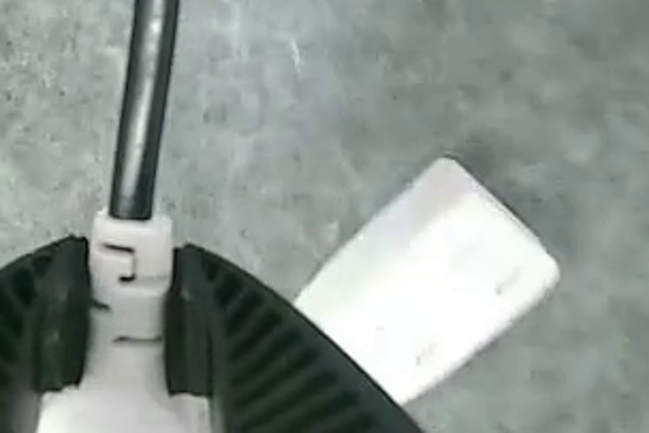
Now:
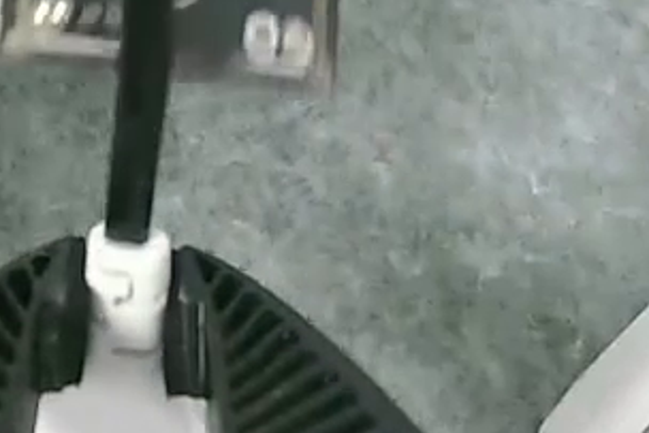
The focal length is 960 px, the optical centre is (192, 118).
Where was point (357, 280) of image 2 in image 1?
[99, 166]
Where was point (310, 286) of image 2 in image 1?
[48, 176]
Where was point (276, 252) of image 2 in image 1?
[6, 143]
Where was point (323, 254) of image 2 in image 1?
[59, 142]
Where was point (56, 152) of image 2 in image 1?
out of view
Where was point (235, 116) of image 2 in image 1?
out of view
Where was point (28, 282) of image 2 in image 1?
on the gripper
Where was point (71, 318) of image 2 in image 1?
on the gripper
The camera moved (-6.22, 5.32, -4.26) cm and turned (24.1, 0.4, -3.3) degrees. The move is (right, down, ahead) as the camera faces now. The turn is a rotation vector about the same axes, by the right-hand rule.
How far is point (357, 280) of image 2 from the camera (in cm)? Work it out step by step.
Same point in image 1: (99, 166)
Lens distortion: small
With the camera's turn undone = (99, 166) rotated by (-24.1, -0.4, 3.3) degrees = (65, 600)
Parallax in y = 600 - 280 = 320 px
Pixels from centre = 600 - 118 = 482 px
Depth = (focal length * move down - pixels from centre * move ahead) / parallax = (960 * 5.32 - 482 * (-4.26)) / 320 = (5107.2 - (-2053.32)) / 320 = 7160.52 / 320 = 22.4 cm
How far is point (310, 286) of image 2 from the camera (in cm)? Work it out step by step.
Same point in image 1: (48, 176)
Lens distortion: small
With the camera's turn undone = (48, 176) rotated by (-24.1, -0.4, 3.3) degrees = (7, 609)
Parallax in y = 609 - 286 = 323 px
Pixels from centre = 609 - 118 = 491 px
Depth = (focal length * move down - pixels from centre * move ahead) / parallax = (960 * 5.32 - 491 * (-4.26)) / 323 = (5107.2 - (-2091.66)) / 323 = 7198.86 / 323 = 22.3 cm
